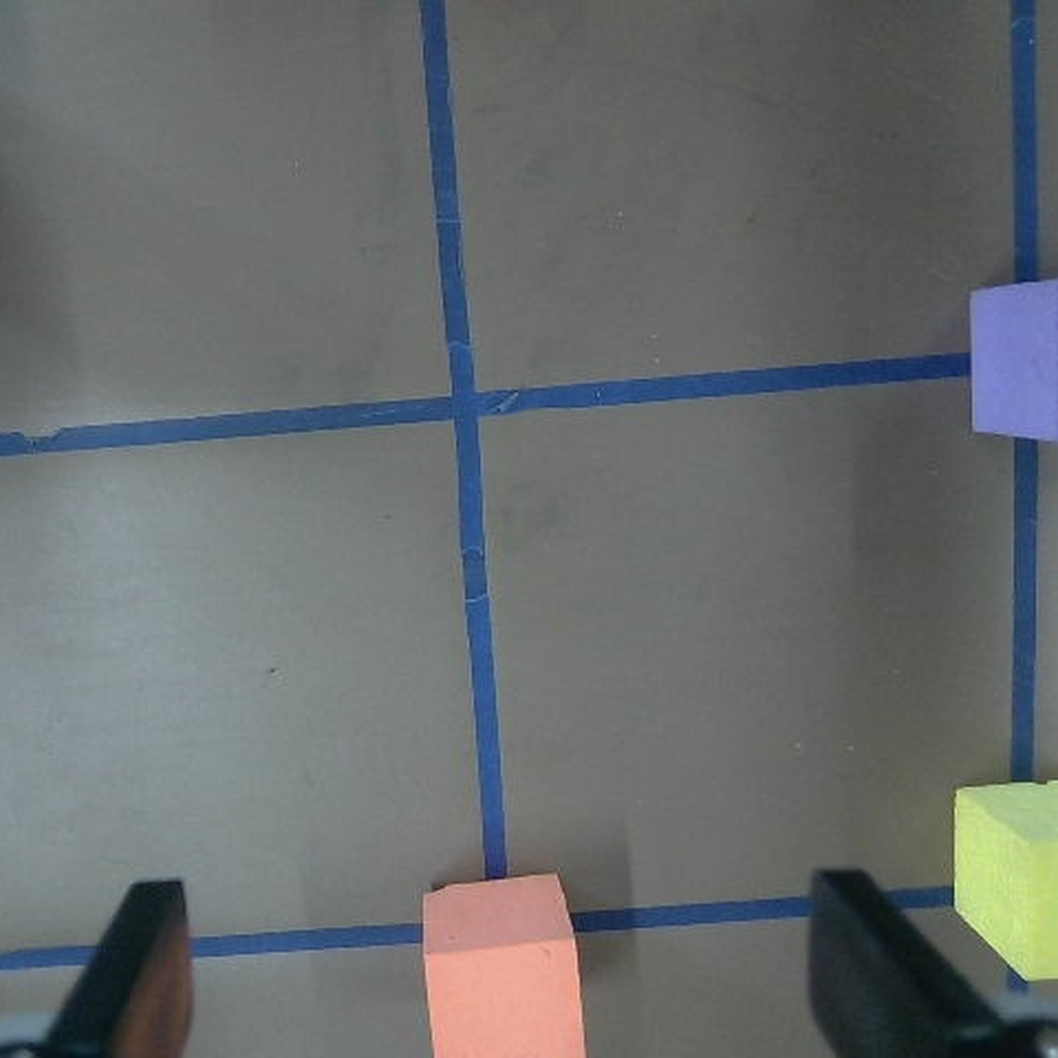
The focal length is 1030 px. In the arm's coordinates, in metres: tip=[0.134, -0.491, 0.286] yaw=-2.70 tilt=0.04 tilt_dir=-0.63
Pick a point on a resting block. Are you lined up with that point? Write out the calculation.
Resting block: pixel (1037, 847)
Spot straight below the gripper: (457, 608)
Offset right in the image ≈ 0.225 m
Offset up in the image ≈ -0.092 m
Image right, in the arm's axes = (cos(yaw), sin(yaw)) = (cos(-2.70), sin(-2.70)) = (-0.904, -0.427)
Image up, in the arm's axes = (-sin(yaw), cos(yaw)) = (0.427, -0.904)
Move = offset right · image right + offset up · image up = 0.225 · (-0.904, -0.427) + (-0.092) · (0.427, -0.904) = (-0.243, -0.013) m
Target = tip + move = (0.134, -0.491) + (-0.243, -0.013) = (-0.109, -0.504) m
Length of the move = √((-0.243)² + (-0.013)²) = 0.243 m
Lined up (within 0.02 m)? 0.243 ≥ 0.02, so no
